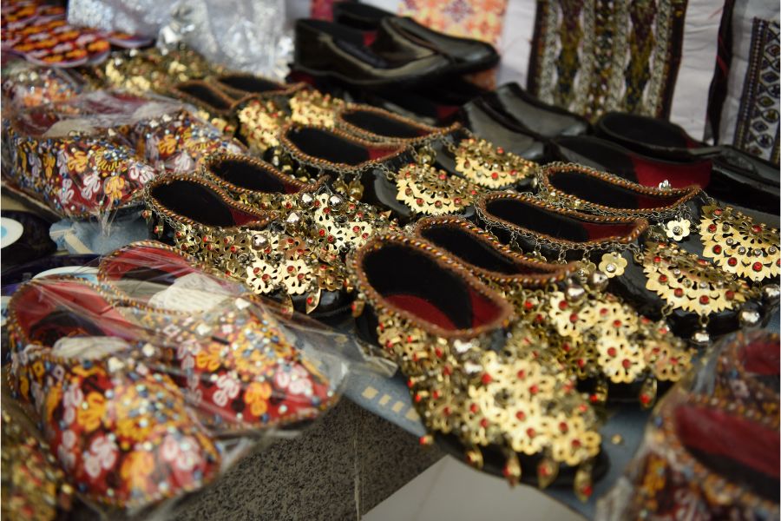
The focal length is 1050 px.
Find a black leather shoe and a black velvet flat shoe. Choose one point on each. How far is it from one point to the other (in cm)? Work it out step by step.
Black leather shoe: pixel (630, 163), depth: about 95.7 cm
Black velvet flat shoe: pixel (632, 261), depth: about 76.0 cm
Gap in the image plane: about 9.9 cm
Depth gap = 95.7 - 76.0 = 19.7 cm
Distance = sqrt(gap in the image plane^2 + depth gap^2) = sqrt(9.9^2 + 19.7^2) = 22.0 cm
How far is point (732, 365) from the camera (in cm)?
66.3
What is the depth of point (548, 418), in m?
0.632
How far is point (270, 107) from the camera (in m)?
1.050
